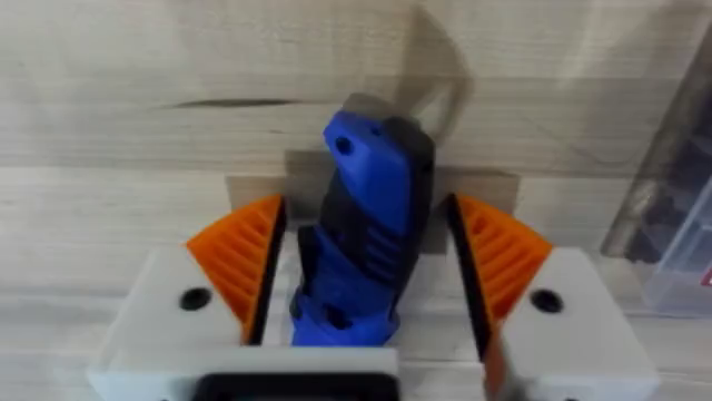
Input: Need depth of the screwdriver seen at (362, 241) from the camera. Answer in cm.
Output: approx. 18.1 cm
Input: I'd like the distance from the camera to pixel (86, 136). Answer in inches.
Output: approx. 7.4 in
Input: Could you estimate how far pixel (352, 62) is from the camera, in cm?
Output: approx. 16.8 cm
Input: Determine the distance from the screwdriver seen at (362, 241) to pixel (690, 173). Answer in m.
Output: approx. 0.145 m
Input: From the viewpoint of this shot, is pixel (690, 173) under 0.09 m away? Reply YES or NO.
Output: NO
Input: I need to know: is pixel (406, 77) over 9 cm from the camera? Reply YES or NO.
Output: YES
